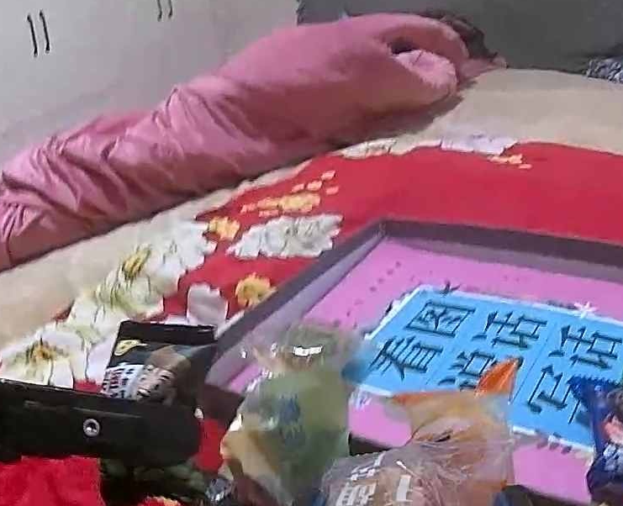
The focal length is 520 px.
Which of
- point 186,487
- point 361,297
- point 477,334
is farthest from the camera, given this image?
point 361,297

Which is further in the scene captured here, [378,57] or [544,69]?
[544,69]

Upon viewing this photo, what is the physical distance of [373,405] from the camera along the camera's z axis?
0.878 feet

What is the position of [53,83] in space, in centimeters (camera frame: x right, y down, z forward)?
(-126.9, -87.2, 220.1)

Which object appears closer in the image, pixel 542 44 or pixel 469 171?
pixel 469 171

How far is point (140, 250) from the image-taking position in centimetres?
52.5

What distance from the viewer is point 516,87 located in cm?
136.2

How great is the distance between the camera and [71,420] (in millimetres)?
121

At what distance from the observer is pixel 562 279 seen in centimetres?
33.8

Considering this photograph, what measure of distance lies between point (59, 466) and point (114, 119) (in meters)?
0.797

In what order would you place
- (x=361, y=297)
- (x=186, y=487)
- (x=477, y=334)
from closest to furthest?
(x=186, y=487)
(x=477, y=334)
(x=361, y=297)

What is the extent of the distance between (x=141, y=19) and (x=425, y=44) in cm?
187.8

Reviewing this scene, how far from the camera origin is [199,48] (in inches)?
112.49

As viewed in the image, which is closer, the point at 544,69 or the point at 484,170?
the point at 484,170

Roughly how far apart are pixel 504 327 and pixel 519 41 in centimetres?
193.2

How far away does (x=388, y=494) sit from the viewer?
98mm

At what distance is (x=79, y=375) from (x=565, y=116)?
3.104 feet

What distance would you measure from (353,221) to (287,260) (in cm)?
9.9

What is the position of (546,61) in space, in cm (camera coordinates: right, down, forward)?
(87.2, -80.7, 181.1)

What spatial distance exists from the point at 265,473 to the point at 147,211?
676mm

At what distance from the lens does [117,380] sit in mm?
168

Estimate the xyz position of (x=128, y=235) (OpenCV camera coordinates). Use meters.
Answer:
(-0.276, -0.036, 0.746)

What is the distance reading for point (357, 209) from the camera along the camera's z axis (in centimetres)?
52.9
